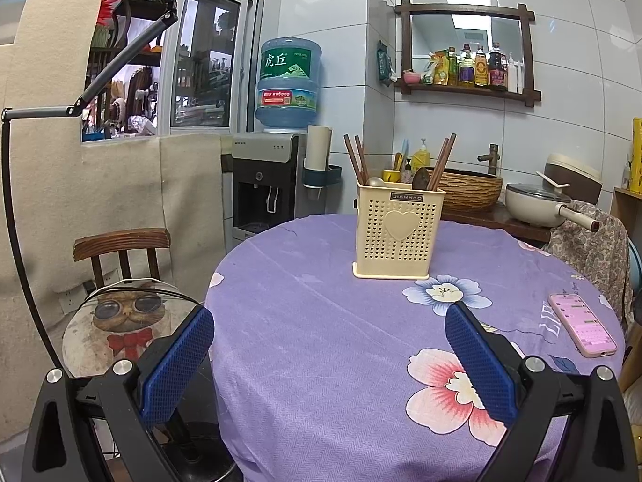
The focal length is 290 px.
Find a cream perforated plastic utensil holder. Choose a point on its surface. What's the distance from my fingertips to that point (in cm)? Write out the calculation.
Where the fingertips would meet: pixel (330, 298), depth ~ 13.1 cm
Cream perforated plastic utensil holder: pixel (397, 218), depth ~ 44.1 cm
Forward = object depth - fingertip depth = 44.1 - 13.1 = 31.0 cm
Right of the fingertips ~ 10.4 cm
Down from the fingertips ~ -4.3 cm
Straight-line distance = sqrt(forward**2 + right**2 + down**2) = sqrt(31.0**2 + 10.4**2 + (-4.3)**2) = 33.0 cm
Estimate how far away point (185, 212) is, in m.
1.013
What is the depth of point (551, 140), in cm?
106.5
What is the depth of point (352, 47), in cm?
107.3
